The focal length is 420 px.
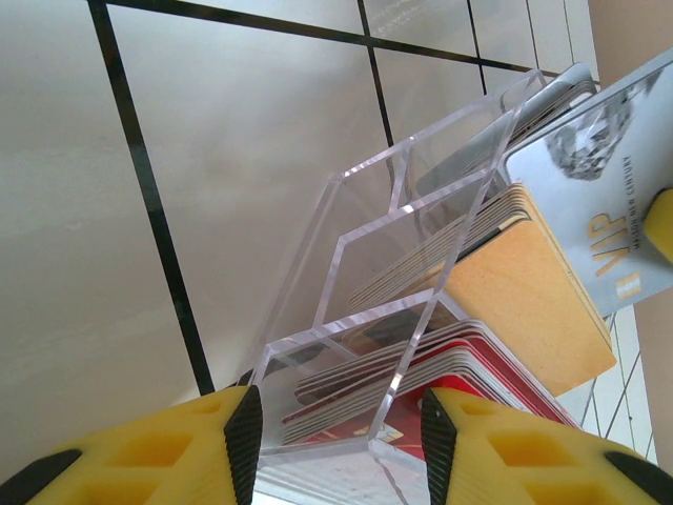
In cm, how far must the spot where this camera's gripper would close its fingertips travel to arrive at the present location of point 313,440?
1.5

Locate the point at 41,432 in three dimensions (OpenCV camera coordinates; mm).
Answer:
(-57, 34, 80)

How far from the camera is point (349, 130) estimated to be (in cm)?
15.0

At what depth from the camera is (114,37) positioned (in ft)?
0.31

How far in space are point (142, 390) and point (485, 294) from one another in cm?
8.6

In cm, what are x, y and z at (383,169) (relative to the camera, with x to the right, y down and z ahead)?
(1.9, -3.3, 16.2)

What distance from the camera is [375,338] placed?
0.11 metres

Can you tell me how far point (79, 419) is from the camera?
8.4cm

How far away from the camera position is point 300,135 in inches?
5.24

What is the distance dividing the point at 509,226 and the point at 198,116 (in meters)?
0.08

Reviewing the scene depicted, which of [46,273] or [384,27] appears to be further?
[384,27]

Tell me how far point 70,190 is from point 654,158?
149 millimetres

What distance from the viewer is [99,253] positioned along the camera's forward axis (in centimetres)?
8.9

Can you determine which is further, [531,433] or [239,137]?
[239,137]

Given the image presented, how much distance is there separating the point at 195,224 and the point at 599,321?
0.415 feet

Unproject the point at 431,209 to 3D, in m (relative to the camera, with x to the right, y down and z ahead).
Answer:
(0.026, -0.012, 0.111)

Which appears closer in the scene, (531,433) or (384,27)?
(531,433)

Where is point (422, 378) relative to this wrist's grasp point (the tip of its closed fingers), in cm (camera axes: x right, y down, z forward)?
(1.9, -0.6, 0.2)

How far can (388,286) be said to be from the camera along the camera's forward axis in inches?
4.35

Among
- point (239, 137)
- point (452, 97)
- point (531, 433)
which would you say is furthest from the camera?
point (452, 97)

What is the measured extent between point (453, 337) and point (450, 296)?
1.2 centimetres

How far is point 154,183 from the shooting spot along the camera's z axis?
0.10 meters

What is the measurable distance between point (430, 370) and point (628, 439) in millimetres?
430

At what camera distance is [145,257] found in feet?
0.32

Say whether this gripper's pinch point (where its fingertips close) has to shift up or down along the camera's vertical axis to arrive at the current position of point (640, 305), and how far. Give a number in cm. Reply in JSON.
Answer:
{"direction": "down", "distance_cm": 2.6}

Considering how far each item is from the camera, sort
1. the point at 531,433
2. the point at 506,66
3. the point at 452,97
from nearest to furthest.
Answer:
the point at 531,433, the point at 452,97, the point at 506,66

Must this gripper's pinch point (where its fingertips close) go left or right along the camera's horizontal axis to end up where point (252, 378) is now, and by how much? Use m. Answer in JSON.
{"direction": "left", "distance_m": 0.023}
